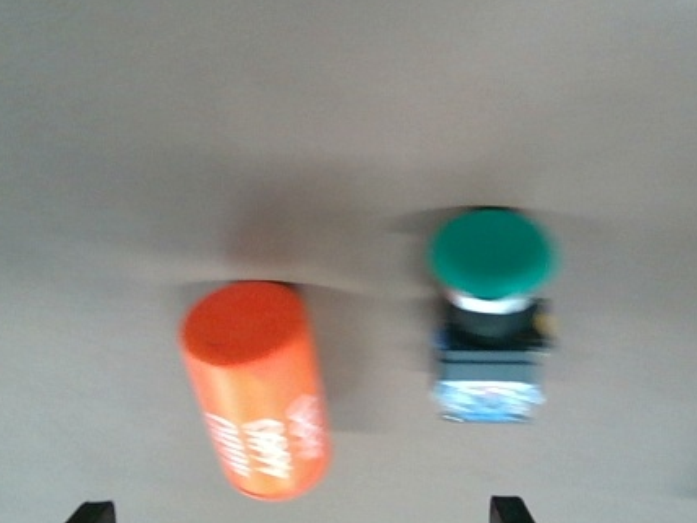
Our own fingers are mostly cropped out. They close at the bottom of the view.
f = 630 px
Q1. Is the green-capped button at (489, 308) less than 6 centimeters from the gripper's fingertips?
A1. no

